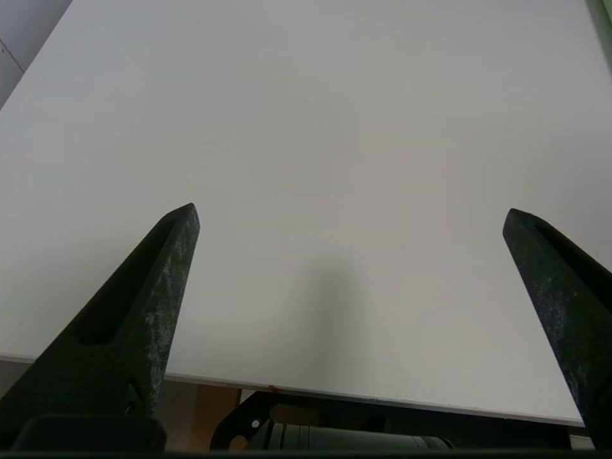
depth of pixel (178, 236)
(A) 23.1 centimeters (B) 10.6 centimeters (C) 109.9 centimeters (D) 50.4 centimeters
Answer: (B)
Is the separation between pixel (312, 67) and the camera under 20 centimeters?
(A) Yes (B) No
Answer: (B)
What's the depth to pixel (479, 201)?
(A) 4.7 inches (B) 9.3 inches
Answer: (B)
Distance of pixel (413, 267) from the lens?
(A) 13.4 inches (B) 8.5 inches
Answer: (B)
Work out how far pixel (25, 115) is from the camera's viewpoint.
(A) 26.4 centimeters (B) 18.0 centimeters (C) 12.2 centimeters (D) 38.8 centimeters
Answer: (A)
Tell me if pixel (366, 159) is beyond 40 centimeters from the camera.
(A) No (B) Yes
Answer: (A)
